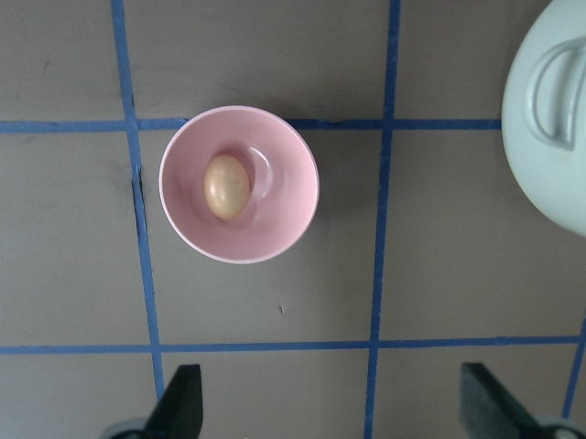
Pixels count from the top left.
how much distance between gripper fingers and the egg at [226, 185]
242mm
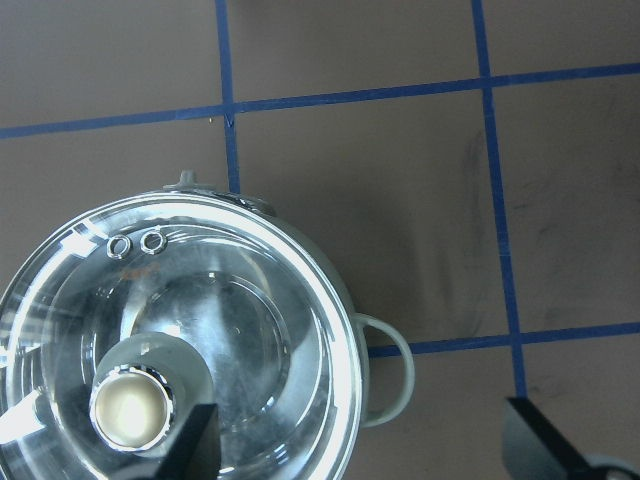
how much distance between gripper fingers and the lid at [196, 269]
227mm
